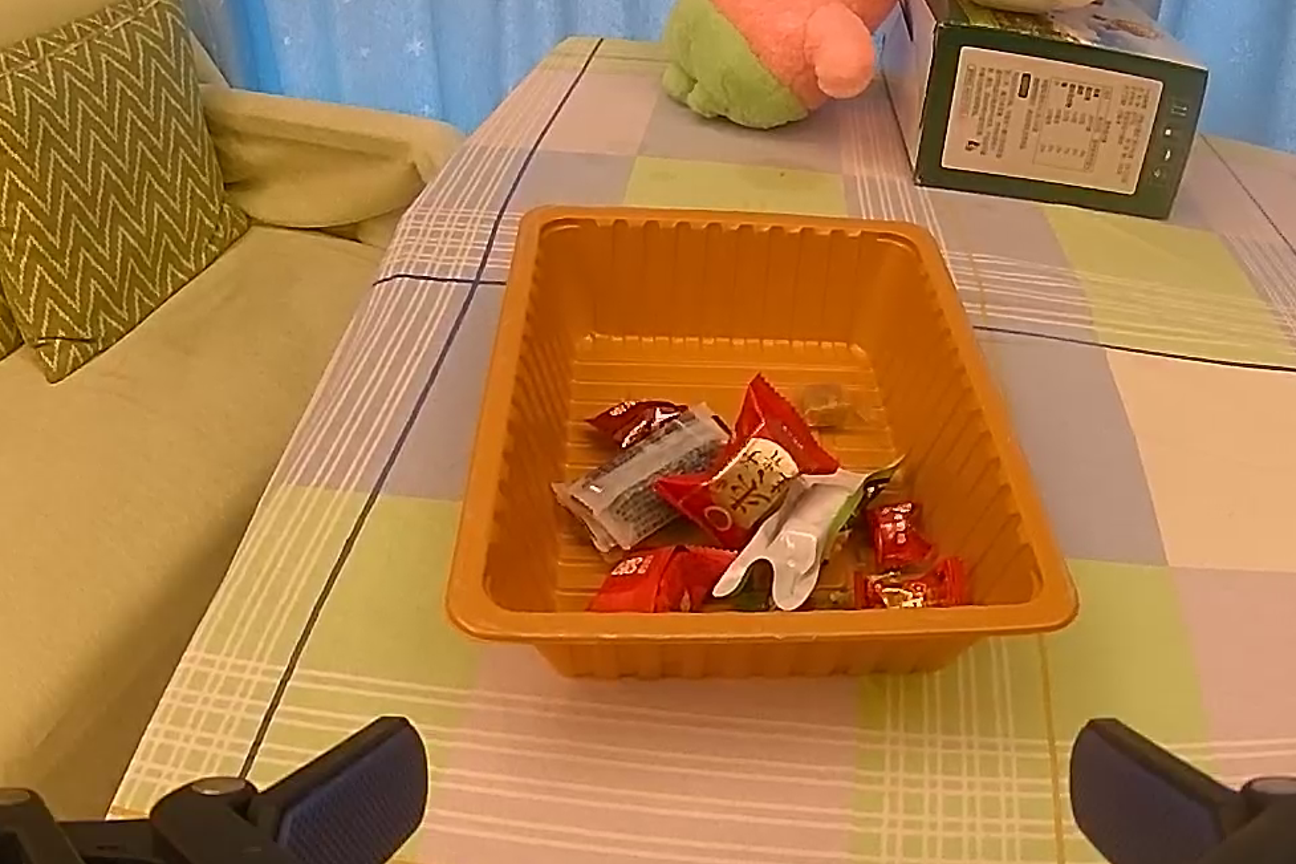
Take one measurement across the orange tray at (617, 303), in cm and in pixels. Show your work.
Physical size ≈ 21.3 cm
Edges: (476, 441), (1018, 446)
Size in the image = sqrt((1018 - 476)^2 + (446 - 441)^2) = 542 px
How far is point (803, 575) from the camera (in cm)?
38.4
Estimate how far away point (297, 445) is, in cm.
45.4
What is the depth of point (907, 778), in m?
0.352
